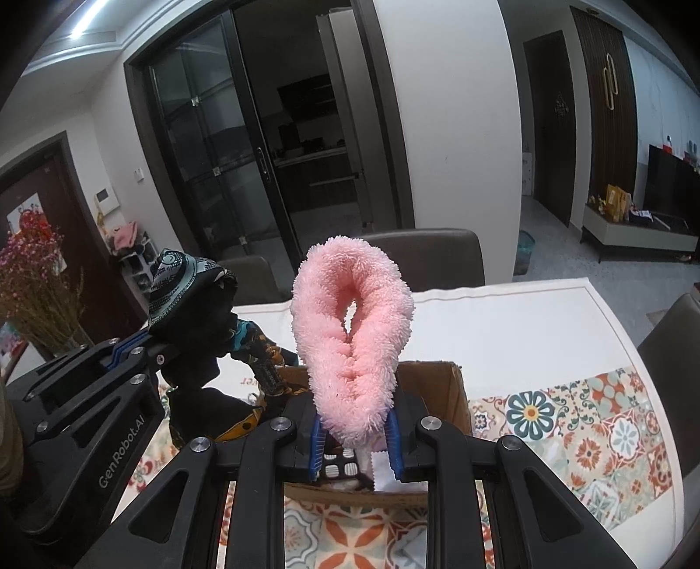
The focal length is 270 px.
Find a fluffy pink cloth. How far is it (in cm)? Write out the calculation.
Position in the image: (355, 333)
Opposite edges: (296, 343), (397, 366)
Apparent size = sqrt((397 - 296)^2 + (366 - 343)^2) = 104 px
Physical size ≈ 3.9 cm
Distance = focal length * physical size / apparent size = 270 * 3.9 / 104 = 10.1 cm
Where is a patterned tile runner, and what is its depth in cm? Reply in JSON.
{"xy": [569, 420], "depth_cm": 30.5}
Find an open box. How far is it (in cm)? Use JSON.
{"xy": [438, 381], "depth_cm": 31.3}
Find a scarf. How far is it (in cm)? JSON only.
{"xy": [188, 285], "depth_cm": 11.7}
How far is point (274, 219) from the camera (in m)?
1.609
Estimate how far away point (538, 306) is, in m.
0.514
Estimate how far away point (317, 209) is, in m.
3.442
